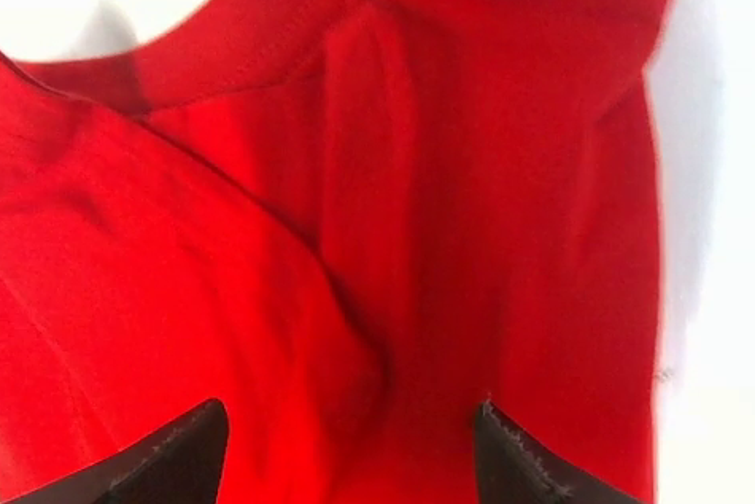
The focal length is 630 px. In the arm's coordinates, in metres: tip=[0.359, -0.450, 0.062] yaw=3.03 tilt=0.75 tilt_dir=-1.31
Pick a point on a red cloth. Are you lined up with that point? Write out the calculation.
Red cloth: at (350, 210)
Spot straight below the gripper: (370, 394)
Offset right in the image ≈ -0.006 m
Offset up in the image ≈ 0.049 m
Image right, in the arm's axes = (cos(yaw), sin(yaw)) = (cos(3.03), sin(3.03)) = (-0.994, 0.111)
Image up, in the arm's axes = (-sin(yaw), cos(yaw)) = (-0.111, -0.994)
Move = offset right · image right + offset up · image up = -0.006 · (-0.994, 0.111) + 0.049 · (-0.111, -0.994) = (0.001, -0.049) m
Goal = tip + move = (0.359, -0.450) + (0.001, -0.049) = (0.360, -0.499) m
Distance to move = √(0.001² + (-0.049)²) = 0.049 m
Lined up (within 0.02 m)? 0.049 ≥ 0.02, so no
